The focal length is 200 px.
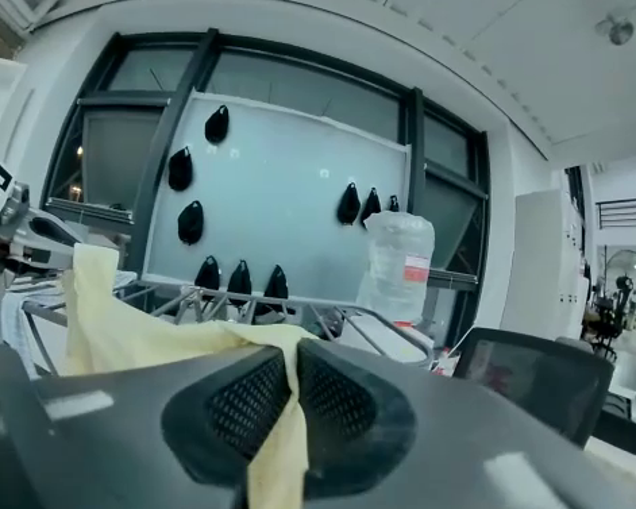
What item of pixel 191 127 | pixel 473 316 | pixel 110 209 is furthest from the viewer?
pixel 473 316

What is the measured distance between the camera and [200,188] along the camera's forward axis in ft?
3.416

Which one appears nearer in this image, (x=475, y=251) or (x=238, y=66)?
(x=238, y=66)

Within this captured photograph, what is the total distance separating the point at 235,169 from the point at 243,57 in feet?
3.220

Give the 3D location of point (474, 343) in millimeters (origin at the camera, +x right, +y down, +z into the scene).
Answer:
(517, 299, 577)

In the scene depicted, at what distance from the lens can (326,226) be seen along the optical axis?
1.265m

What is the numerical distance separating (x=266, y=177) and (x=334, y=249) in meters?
0.608

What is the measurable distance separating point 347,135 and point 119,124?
163.8 centimetres

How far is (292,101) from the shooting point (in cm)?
120.6

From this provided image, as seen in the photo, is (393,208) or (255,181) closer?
(255,181)

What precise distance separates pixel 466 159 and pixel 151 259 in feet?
9.108

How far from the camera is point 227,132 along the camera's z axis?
1057 mm

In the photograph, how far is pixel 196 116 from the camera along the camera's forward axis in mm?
991

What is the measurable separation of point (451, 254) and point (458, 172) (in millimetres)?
815

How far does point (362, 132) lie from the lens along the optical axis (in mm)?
1300

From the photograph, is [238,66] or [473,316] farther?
[473,316]

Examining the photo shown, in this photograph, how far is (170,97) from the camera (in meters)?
0.843

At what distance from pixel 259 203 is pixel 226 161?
33.4 cm

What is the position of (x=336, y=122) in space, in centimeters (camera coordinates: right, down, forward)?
(14.7, -90.3, 124.1)

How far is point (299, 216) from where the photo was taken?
3.985 ft

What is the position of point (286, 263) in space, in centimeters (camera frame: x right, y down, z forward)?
(-18.5, 5.7, 121.1)

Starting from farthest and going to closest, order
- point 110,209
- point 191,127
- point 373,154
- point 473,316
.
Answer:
point 473,316, point 373,154, point 191,127, point 110,209

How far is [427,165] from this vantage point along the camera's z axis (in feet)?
4.466
